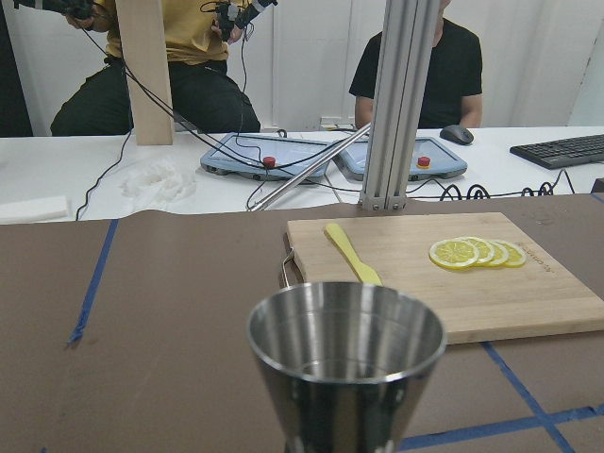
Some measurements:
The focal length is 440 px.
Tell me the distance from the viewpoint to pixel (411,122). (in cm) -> From the lens, pixel (411,122) is about 61.3 cm away.
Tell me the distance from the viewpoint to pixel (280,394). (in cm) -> From the lens, pixel (280,394) is about 20.4 cm away.
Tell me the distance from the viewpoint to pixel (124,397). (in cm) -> From the lens, pixel (124,397) is about 36.9 cm away.
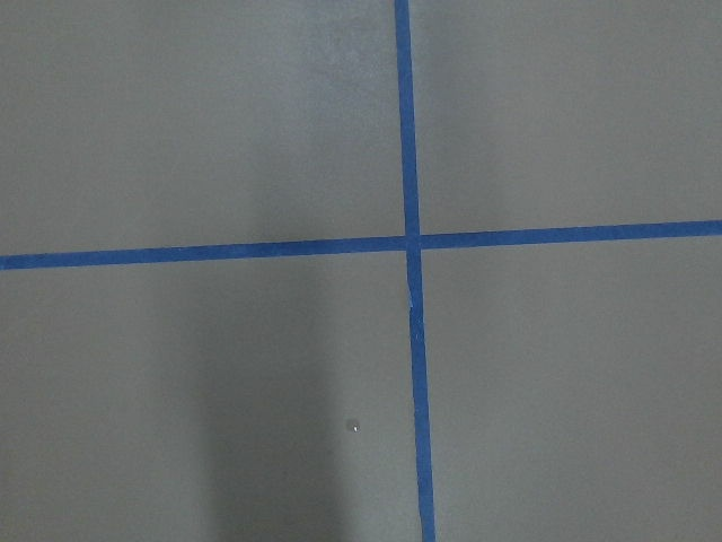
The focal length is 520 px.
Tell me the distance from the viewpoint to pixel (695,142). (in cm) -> From the lens, pixel (695,142) is about 35.3 cm away.
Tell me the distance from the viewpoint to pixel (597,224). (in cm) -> From the lens, pixel (597,224) is about 35.2 cm away.
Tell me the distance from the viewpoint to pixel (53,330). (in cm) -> From the lens, pixel (53,330) is about 36.1 cm away.
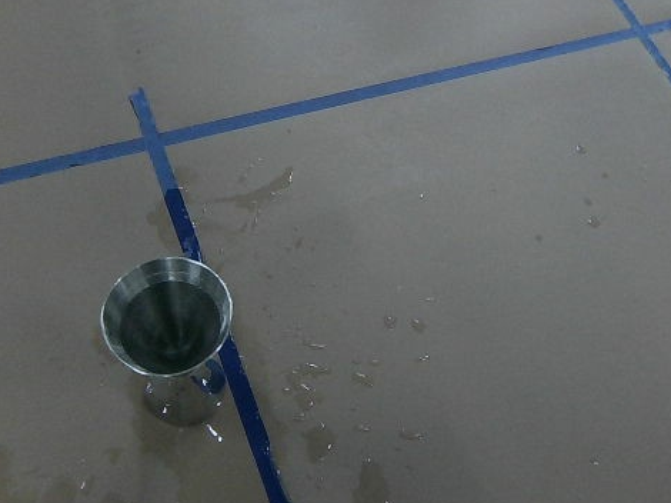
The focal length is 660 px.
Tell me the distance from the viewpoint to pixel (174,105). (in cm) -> From the lens, pixel (174,105) is about 43.5 cm away.
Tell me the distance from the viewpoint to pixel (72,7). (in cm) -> From the lens, pixel (72,7) is about 45.6 cm away.
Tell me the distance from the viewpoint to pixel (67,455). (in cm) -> From the lens, pixel (67,455) is about 33.9 cm away.
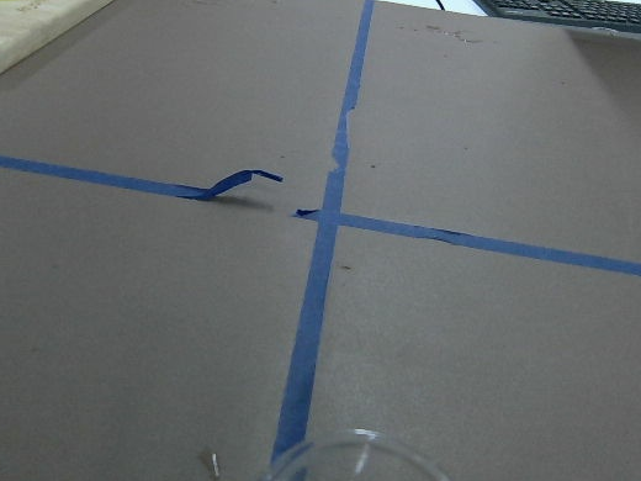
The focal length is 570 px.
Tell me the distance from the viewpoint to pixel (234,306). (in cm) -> From the lens, pixel (234,306) is about 24.2 cm away.
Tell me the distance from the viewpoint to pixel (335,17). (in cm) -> From the lens, pixel (335,17) is about 55.3 cm away.
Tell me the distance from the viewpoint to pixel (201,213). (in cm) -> From the lens, pixel (201,213) is about 28.8 cm away.
